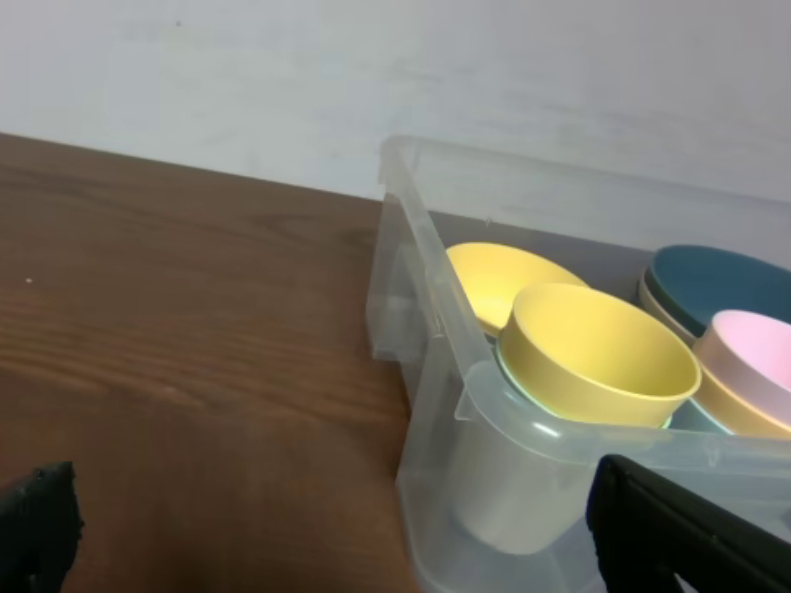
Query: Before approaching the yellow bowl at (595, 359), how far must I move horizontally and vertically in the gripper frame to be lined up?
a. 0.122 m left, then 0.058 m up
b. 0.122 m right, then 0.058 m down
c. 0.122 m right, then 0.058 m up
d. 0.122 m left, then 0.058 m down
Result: b
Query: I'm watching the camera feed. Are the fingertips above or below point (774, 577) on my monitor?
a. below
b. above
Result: b
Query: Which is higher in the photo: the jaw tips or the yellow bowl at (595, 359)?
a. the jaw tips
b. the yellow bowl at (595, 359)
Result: b
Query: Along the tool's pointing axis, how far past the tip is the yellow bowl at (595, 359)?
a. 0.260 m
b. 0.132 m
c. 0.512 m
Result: b
